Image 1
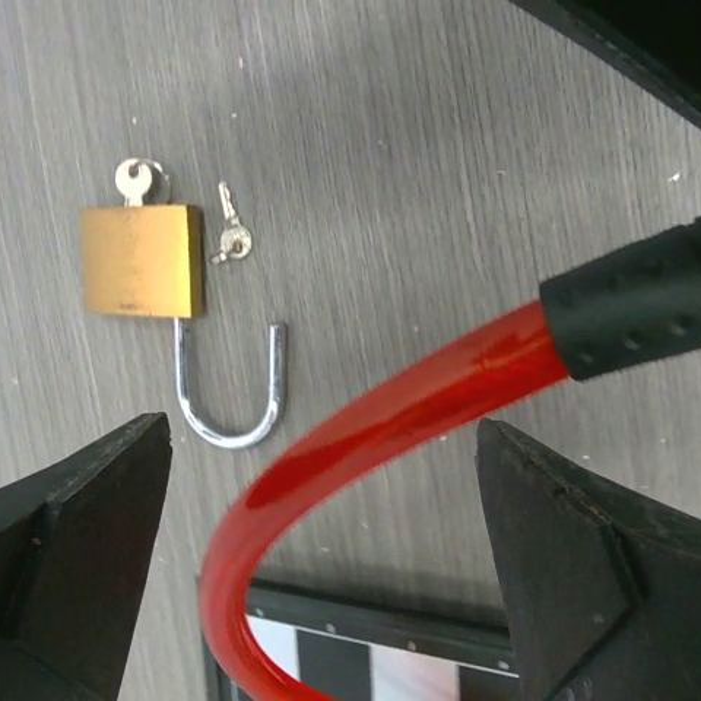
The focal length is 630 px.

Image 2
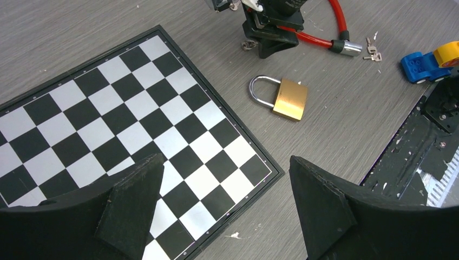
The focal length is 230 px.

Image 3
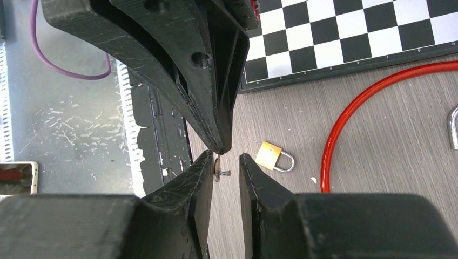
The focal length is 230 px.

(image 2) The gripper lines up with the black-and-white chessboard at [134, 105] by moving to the left.
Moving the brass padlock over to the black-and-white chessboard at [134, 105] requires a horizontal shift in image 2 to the left.
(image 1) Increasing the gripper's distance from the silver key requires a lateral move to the right.
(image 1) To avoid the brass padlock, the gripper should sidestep right.
